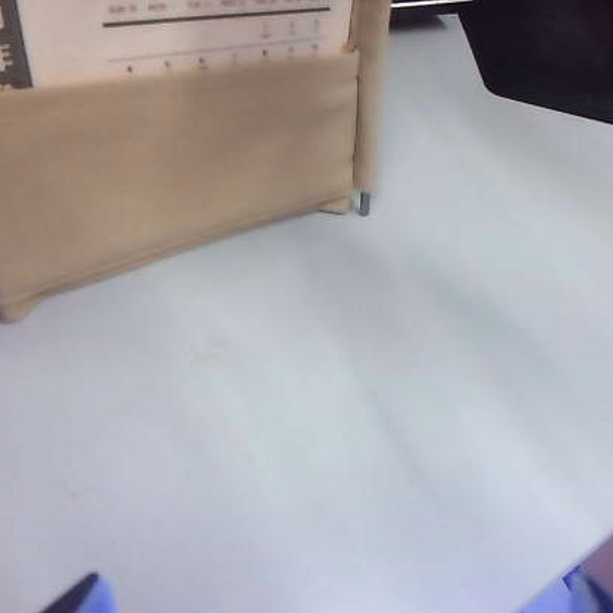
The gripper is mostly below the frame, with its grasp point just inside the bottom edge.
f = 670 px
I need to move sideways to line up with the calendar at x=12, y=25, and the move is 4.3 inches left.
The along-axis distance from the fingertips to the calendar works out to 6.1 inches.
